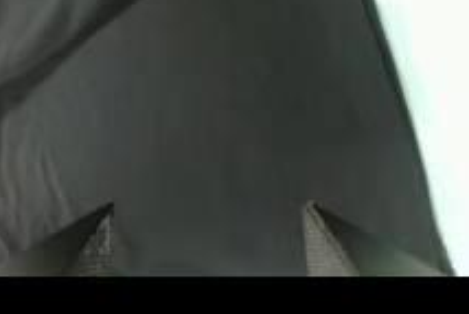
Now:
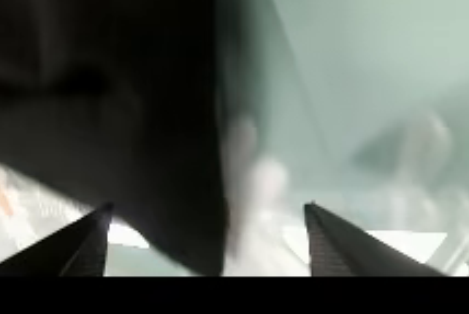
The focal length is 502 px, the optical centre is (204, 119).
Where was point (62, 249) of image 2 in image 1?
on the gripper
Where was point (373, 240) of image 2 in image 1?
on the gripper
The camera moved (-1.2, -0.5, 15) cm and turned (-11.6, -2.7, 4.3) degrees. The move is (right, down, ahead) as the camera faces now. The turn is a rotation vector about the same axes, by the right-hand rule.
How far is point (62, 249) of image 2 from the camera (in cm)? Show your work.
Match in image 1: it moves with the camera, so can't triangulate
Depth by eye ≈ 14.8 cm
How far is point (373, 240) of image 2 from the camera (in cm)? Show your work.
Match in image 1: it moves with the camera, so can't triangulate
Depth by eye ≈ 15.7 cm
